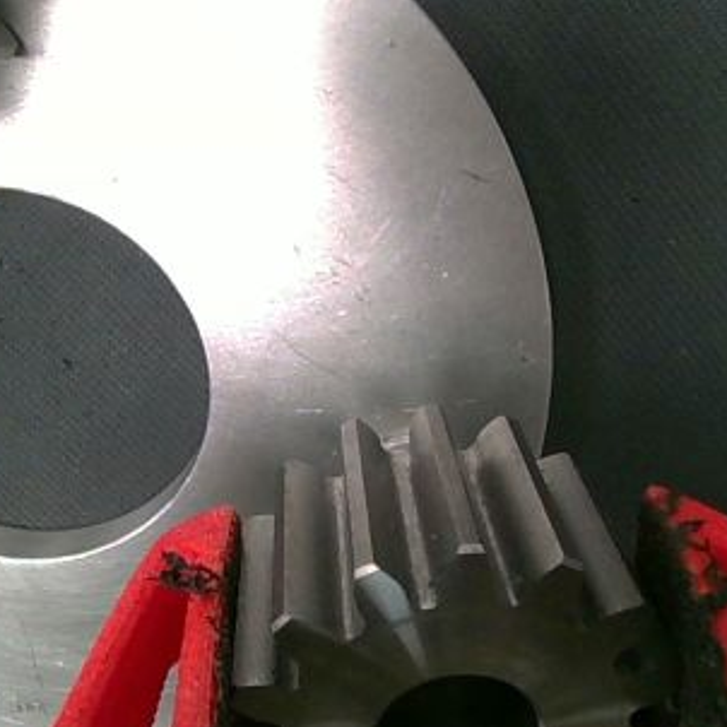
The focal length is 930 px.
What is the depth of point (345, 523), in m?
0.089
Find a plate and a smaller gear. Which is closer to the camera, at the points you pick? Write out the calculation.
Plate: at (352, 155), depth: about 11.0 cm
Smaller gear: at (448, 687), depth: about 9.0 cm
Compare the depths: 9.0 < 11.0
Closer: smaller gear
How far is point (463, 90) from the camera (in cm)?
10.9
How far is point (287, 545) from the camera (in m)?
0.086
